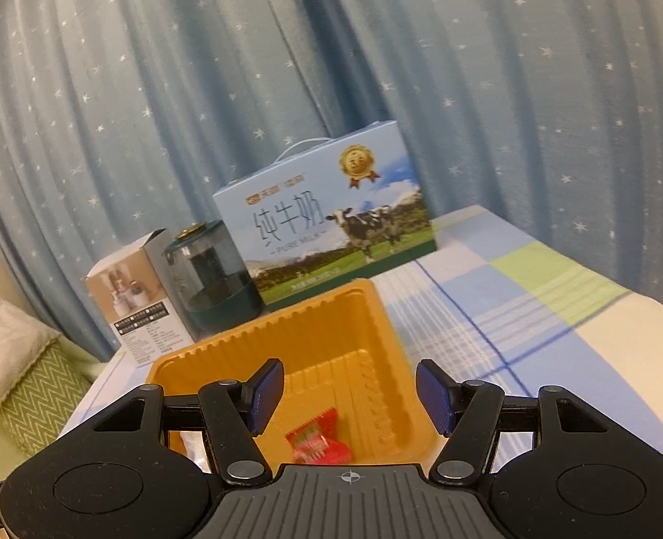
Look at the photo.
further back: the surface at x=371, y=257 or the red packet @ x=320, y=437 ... The surface at x=371, y=257
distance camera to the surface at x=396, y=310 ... 431 millimeters
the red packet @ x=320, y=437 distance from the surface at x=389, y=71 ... 594 millimeters
